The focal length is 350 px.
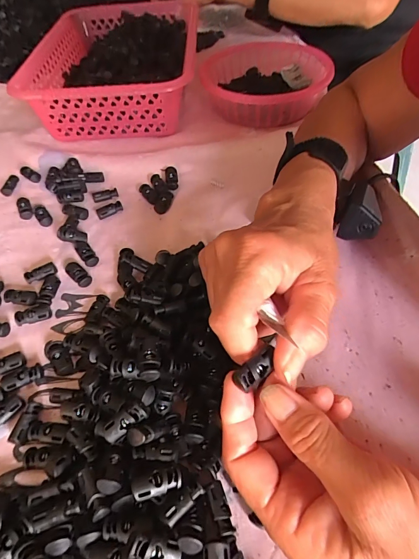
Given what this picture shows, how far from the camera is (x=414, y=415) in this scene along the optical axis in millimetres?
235

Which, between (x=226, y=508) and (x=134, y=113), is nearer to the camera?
(x=226, y=508)

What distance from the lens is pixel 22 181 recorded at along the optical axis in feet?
1.36

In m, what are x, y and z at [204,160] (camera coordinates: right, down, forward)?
(-0.006, -0.138, 0.409)

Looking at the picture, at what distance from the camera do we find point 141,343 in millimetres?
240

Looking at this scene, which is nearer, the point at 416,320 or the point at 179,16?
the point at 416,320

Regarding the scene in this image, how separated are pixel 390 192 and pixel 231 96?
0.21 metres

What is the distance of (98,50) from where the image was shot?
1.592 ft

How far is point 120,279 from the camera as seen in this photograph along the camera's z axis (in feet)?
1.02

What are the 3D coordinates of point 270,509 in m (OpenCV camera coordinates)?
(0.028, 0.108, 0.165)

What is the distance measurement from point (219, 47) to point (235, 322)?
630 mm

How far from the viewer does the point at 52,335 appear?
0.946 ft

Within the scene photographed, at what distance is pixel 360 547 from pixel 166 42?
58.1 cm

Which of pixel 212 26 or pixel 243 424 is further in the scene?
pixel 212 26

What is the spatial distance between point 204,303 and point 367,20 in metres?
0.55

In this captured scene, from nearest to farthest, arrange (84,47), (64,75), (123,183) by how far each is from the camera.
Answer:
(123,183) → (64,75) → (84,47)

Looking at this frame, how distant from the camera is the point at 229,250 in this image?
0.20 m

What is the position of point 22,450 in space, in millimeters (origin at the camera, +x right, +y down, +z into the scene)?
(-124, 113, 234)

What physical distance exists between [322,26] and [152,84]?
1.312 ft

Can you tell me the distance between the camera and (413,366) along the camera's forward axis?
10.03 inches

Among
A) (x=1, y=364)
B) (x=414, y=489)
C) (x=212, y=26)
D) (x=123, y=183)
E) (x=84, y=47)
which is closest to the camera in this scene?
(x=414, y=489)

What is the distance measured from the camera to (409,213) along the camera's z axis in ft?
1.13

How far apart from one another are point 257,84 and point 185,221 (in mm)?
289
